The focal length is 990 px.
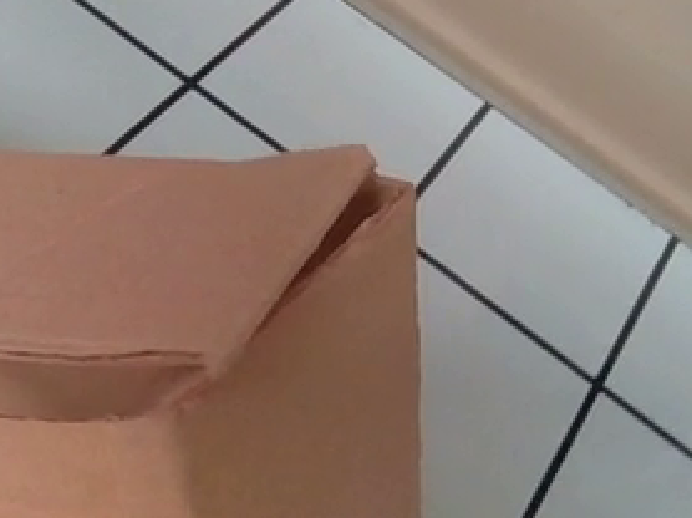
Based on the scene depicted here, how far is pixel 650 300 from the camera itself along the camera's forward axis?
16.96 inches

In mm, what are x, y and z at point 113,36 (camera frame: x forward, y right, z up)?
(401, -96, 92)

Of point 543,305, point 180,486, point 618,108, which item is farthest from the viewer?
point 618,108

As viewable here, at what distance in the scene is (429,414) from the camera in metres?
0.357

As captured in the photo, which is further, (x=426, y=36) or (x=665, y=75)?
(x=426, y=36)

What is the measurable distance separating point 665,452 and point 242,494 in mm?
337

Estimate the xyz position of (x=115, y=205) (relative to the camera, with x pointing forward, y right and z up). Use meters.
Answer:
(0.099, -0.024, 0.005)

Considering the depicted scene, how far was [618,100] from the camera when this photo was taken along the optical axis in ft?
1.552

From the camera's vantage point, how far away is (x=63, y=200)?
3.98 inches

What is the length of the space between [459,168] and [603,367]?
0.101 meters

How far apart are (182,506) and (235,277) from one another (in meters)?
0.020

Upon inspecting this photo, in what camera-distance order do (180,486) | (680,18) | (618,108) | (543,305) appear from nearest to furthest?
1. (180,486)
2. (543,305)
3. (680,18)
4. (618,108)

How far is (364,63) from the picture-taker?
44.8cm

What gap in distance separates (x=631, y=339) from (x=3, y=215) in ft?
1.149

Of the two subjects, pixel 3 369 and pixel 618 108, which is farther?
pixel 618 108

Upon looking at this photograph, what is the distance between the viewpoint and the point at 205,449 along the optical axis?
0.074 m

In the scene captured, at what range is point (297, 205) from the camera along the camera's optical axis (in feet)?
0.316

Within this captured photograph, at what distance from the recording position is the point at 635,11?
446 mm

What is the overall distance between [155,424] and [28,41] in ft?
1.138

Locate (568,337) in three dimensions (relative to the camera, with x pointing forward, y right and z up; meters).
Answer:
(0.402, 0.085, -0.031)

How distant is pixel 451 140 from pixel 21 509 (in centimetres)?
37.2

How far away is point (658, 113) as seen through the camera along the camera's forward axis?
0.468m
